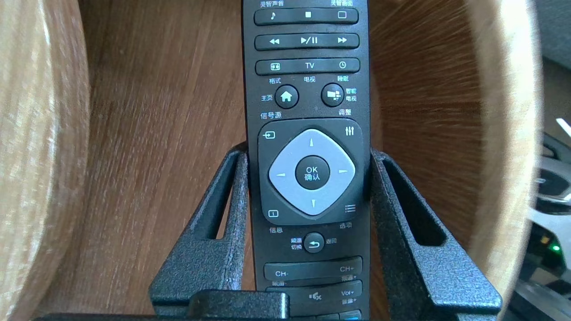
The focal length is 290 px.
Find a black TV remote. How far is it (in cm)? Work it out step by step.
Pixel: (308, 89)
Edge pixels: (248, 160), (370, 159)
Size in pixels = √((370 − 248)² + (160 − 159)²) = 122 px
Real size ≈ 4.8 cm
Depth = focal length × real size / size in pixels = 290 × 4.8 / 122 = 11.4 cm
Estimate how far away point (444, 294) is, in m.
0.066
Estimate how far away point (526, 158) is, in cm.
10.7
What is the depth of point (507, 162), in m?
0.110
